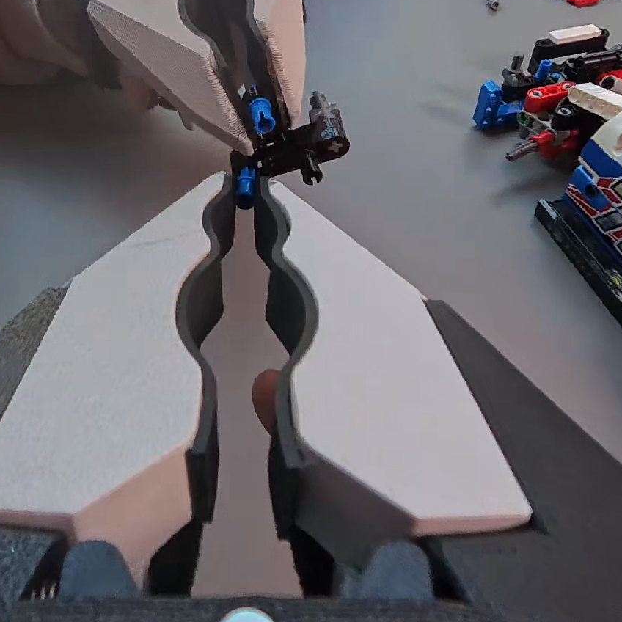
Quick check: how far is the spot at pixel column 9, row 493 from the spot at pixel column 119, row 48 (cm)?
roughly 12.7cm
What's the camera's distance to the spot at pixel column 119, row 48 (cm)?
15.0cm or so.
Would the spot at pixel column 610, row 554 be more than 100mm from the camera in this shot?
No
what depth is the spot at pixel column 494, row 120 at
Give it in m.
That's 0.287m.
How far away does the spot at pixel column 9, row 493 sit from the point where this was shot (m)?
0.066m from the camera.
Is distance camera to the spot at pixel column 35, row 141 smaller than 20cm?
No
